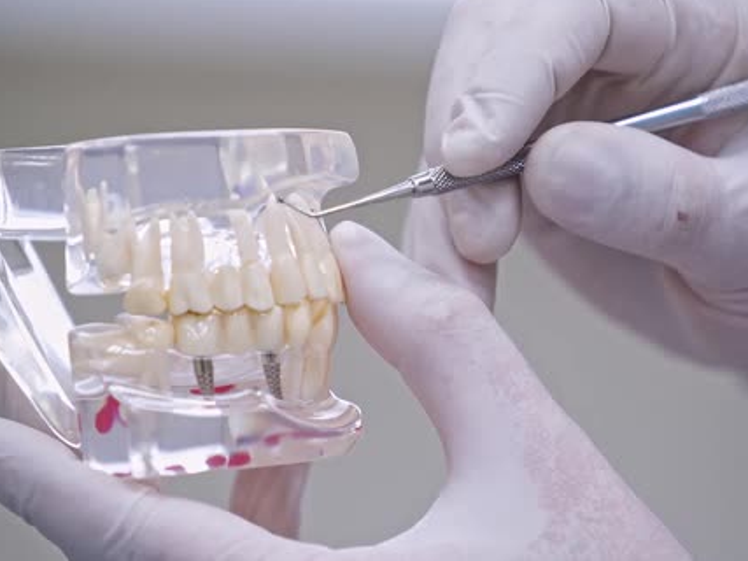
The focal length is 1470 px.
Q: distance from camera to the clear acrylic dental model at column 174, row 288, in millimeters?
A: approx. 261 millimeters
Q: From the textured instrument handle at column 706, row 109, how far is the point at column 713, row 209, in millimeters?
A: approx. 23 millimeters
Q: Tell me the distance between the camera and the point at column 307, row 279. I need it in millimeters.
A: approx. 269 millimeters
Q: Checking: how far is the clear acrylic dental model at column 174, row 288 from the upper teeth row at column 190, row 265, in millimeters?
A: approx. 5 millimeters
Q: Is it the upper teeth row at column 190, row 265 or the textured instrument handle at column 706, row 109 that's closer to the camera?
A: the upper teeth row
